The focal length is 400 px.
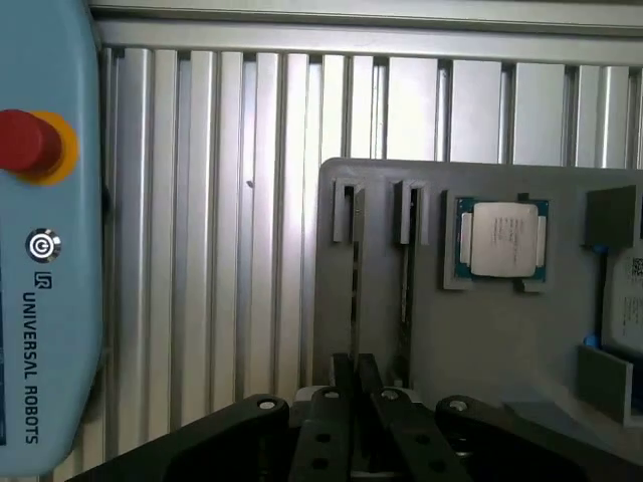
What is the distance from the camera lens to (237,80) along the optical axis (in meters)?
0.24

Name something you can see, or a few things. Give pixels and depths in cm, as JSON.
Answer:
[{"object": "ribbed metal table", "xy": [231, 252], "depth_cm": 24.2}, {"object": "processor chip", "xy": [501, 239], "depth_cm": 22.3}, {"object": "red stop button", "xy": [25, 141], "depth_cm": 17.8}, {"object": "ram", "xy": [353, 280], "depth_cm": 23.7}, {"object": "grey holder block", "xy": [472, 332], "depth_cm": 23.7}]

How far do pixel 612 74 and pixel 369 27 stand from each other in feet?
0.50

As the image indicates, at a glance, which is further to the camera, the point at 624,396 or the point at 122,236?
the point at 122,236

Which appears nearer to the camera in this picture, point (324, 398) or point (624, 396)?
point (324, 398)

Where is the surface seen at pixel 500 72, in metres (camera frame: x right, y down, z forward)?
(0.111, -0.107, 0.241)

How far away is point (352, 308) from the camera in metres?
0.24

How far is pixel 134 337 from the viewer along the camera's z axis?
0.24m

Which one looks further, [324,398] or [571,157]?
[571,157]

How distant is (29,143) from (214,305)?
125 millimetres

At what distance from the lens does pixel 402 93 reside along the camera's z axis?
240 mm

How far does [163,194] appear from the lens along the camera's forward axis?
9.46 inches

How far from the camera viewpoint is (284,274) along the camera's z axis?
24.3cm

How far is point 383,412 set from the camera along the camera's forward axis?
9.9 centimetres

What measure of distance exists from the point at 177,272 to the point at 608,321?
0.26 meters

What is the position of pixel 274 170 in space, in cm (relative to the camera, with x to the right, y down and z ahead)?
(-2.8, -4.6, 24.1)

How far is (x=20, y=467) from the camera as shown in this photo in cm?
20.5

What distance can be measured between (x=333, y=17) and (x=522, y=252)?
0.18 meters
